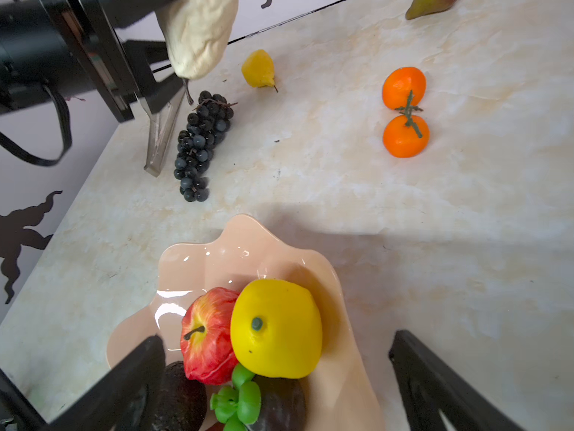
### Printing this photo line by line beginning at the top, would the yellow lemon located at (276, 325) start printing earlier than the dark avocado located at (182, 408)?
Yes.

### A scan reads the image's pixels row by row starting from the top. Which does it reach first, the yellow lemon or the dark avocado?
The yellow lemon.

### From the camera's view, does putting your hand on the right side of the dark avocado and pushing move the dark avocado toward the yellow lemon?
No.

### If the yellow lemon is dragged toward the dark avocado, which side of the yellow lemon trails, left or right?
Right.

